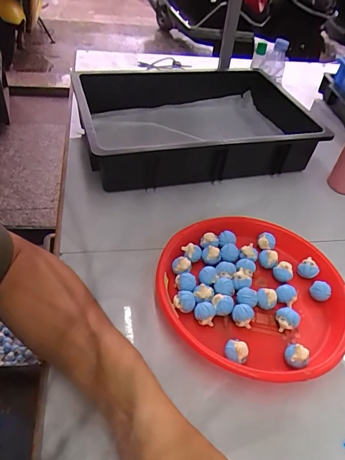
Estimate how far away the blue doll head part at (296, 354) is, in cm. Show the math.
Opposite edges: (296, 343), (296, 369)
Real size ~ 3.1 cm
Size in the image = 369 - 343 = 26 px
Focal length ~ 360 px
Distance = focal length * real size / size in the image = 360 * 3.1 / 26 = 42.9 cm
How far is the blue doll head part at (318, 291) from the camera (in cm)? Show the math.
Opposite edges: (309, 291), (331, 291)
Real size ~ 3.1 cm
Size in the image = 331 - 309 = 22 px
Distance = focal length * real size / size in the image = 360 * 3.1 / 22 = 50.7 cm
